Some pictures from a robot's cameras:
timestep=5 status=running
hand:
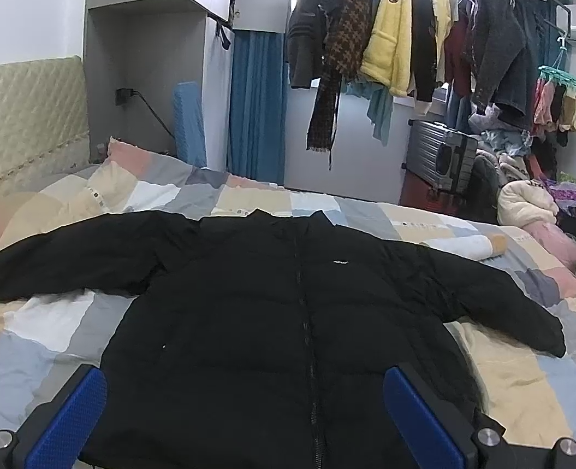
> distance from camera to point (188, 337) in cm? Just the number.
47.0
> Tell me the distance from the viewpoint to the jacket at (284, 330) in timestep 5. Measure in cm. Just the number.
50.6
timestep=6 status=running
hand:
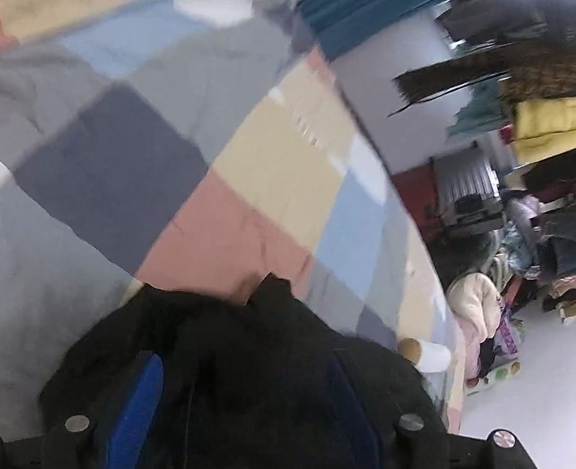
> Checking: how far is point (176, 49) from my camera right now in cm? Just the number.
41.1
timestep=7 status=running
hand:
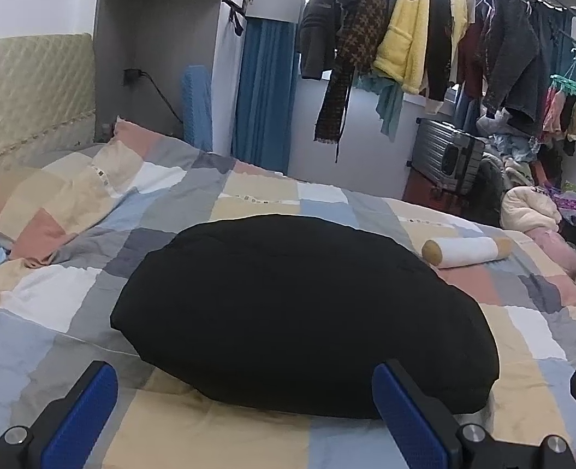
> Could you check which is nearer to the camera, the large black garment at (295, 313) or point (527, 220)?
large black garment at (295, 313)
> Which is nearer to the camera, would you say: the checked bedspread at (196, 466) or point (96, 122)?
checked bedspread at (196, 466)
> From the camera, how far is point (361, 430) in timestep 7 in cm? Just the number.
38.6
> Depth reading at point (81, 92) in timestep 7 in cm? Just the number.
104.9
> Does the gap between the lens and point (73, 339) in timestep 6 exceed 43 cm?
No
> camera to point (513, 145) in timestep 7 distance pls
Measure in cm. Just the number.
189.5
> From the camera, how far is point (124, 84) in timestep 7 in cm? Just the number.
143.3
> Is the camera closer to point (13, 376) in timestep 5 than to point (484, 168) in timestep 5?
Yes
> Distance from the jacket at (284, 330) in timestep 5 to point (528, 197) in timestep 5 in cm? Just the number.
200.8
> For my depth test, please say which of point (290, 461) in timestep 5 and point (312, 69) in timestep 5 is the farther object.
point (312, 69) in timestep 5
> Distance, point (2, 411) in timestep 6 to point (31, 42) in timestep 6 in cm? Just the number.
36.6
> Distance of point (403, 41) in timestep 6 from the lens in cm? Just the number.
173.5
